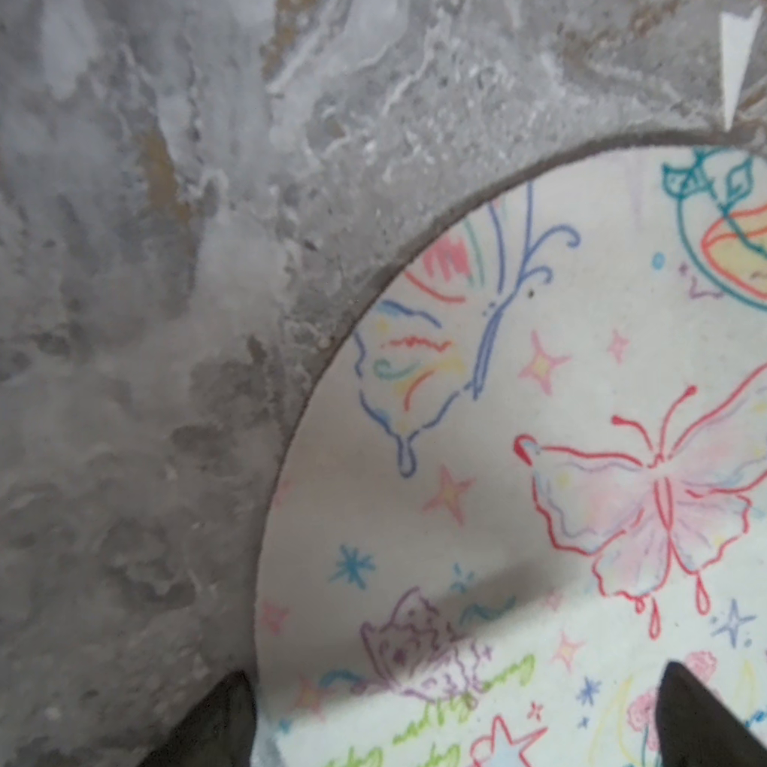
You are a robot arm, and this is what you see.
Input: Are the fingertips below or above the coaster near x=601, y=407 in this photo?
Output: In the photo, the fingertips are below the coaster near x=601, y=407.
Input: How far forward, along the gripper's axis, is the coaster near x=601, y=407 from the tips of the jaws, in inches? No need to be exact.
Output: 1 inch in the pointing direction.
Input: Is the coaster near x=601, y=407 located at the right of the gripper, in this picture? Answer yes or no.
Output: yes
